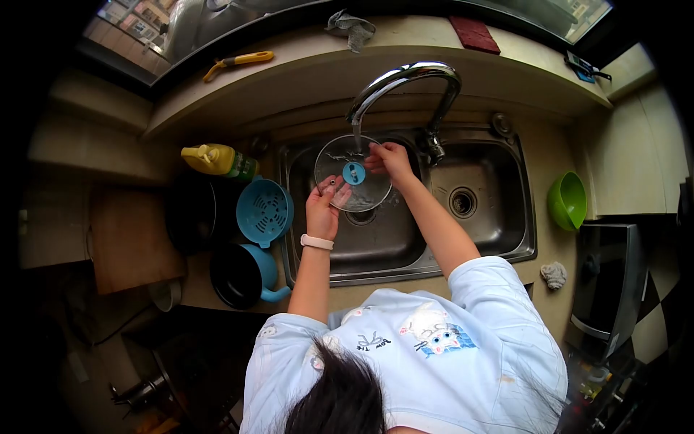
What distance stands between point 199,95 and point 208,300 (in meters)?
0.656

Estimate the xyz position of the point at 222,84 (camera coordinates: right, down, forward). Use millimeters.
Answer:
(-275, -298, 310)

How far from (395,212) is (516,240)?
434mm

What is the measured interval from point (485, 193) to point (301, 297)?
0.704 metres

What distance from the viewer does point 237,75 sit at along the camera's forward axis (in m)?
0.304

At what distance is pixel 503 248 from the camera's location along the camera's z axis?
616 mm

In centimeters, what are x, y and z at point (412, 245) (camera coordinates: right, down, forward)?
(18.2, 4.5, 71.7)

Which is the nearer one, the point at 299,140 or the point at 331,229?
the point at 331,229

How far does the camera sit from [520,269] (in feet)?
1.802

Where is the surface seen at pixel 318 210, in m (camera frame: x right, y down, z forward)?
(-0.071, -0.038, 0.398)

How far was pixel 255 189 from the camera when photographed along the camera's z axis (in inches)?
23.81

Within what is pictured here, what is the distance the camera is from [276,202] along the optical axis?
600 millimetres

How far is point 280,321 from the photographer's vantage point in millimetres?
344

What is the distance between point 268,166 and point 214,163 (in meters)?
0.208

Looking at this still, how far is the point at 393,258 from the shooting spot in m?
0.722

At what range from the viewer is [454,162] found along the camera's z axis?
742 mm

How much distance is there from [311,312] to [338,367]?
0.178 meters

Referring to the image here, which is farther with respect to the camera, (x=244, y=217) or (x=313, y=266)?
(x=244, y=217)

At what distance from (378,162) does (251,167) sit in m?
0.346

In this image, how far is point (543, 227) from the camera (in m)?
0.524
